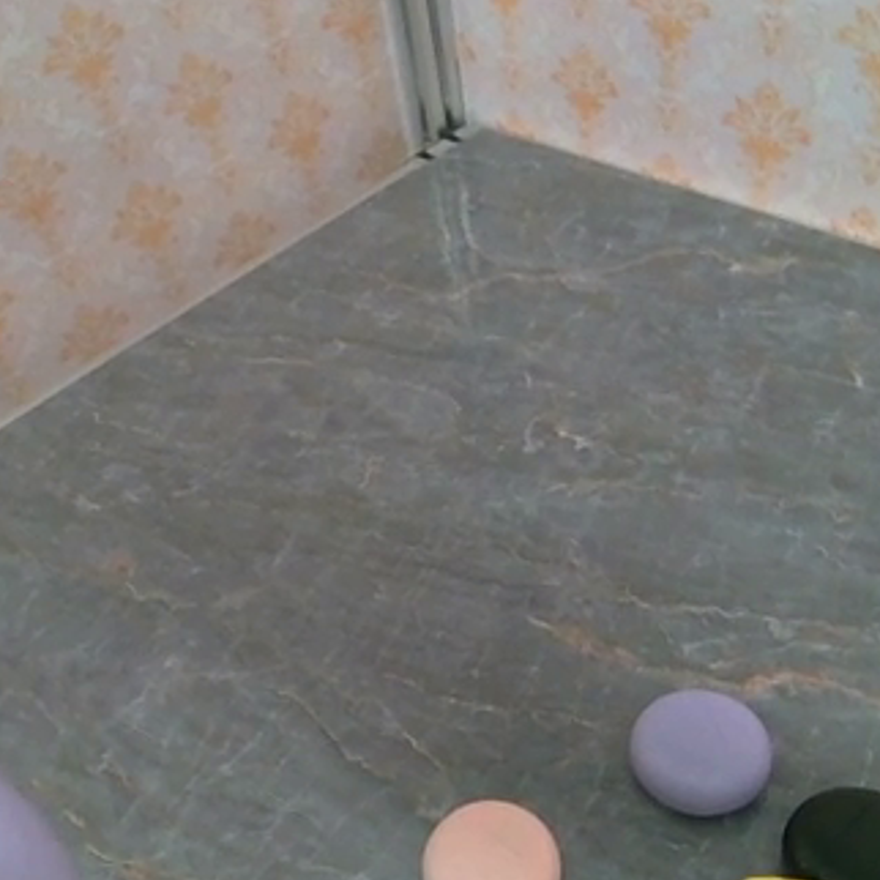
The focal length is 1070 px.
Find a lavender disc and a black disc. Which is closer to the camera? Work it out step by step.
Lavender disc: pixel (700, 752), depth ≈ 38.7 cm
Black disc: pixel (864, 845), depth ≈ 35.1 cm
Comparison: 35.1 < 38.7
Closer to the camera: black disc
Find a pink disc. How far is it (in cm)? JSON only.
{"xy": [493, 867], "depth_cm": 37.7}
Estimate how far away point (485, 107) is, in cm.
83.4
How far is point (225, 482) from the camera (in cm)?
59.2
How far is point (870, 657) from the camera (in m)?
0.418
